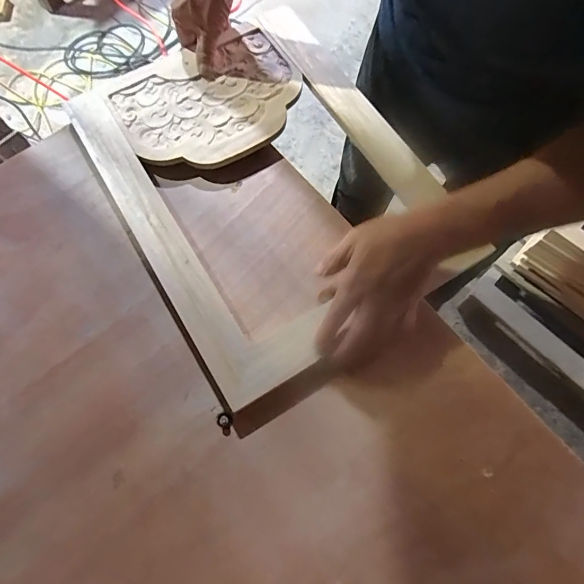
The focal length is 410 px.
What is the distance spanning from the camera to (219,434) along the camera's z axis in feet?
1.423

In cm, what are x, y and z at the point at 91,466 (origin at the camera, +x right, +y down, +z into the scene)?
(-20.9, 18.2, 41.6)

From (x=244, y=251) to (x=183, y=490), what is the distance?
278mm

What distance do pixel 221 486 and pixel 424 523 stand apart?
20.8 centimetres

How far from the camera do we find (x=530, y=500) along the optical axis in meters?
0.415

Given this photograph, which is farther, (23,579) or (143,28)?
(143,28)

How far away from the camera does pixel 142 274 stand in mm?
498

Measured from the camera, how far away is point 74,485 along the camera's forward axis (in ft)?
1.338

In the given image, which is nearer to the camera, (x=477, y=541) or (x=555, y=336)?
(x=477, y=541)

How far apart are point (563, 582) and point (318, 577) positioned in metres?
0.235

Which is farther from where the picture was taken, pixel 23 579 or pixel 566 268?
pixel 566 268

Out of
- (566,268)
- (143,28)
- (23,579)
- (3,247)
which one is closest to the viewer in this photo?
(23,579)

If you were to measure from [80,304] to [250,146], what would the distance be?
29.2cm

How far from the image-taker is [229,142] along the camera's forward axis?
536 mm

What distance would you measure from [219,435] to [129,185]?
0.325 metres

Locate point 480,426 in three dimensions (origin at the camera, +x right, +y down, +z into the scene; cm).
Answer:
(20.4, 14.6, 43.7)

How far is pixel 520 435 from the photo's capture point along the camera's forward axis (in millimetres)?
432

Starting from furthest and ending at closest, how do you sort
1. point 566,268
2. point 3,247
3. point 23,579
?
point 566,268 > point 3,247 > point 23,579

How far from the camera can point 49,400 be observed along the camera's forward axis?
1.438ft

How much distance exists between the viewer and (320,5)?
1.958m

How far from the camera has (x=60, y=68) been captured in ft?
5.661

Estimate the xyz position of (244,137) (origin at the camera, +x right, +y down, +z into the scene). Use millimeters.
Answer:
(-63, -203, 540)

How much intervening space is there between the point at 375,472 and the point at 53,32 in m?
2.269
